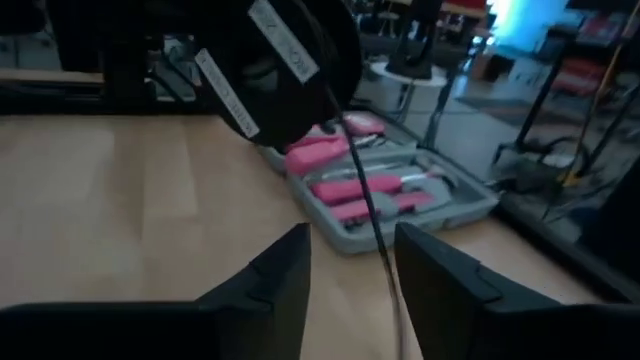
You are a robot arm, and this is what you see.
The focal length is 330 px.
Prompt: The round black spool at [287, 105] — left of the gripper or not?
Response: Yes

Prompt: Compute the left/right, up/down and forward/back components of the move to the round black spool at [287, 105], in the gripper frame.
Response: Left 2.5 centimetres, then up 3.8 centimetres, then forward 4.0 centimetres

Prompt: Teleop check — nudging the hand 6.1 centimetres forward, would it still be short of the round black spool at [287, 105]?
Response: No

